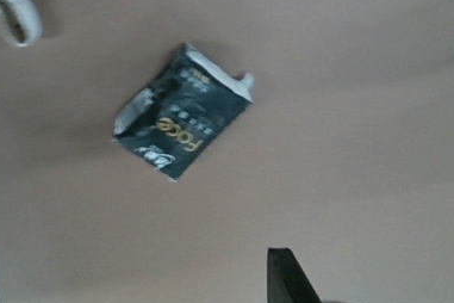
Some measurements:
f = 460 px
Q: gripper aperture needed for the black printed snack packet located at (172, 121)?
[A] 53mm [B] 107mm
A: A
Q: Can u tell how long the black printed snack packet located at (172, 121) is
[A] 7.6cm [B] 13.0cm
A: A
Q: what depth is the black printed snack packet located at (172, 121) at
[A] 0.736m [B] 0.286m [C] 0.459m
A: B
